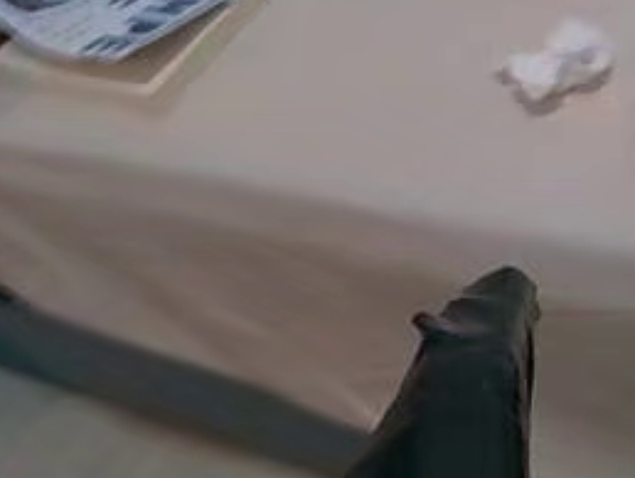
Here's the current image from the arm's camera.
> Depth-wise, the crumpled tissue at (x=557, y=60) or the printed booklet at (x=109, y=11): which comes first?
The crumpled tissue
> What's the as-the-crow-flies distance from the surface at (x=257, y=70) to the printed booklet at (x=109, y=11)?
159 mm
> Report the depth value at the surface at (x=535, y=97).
610 mm
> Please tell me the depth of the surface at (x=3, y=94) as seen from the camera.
837 mm
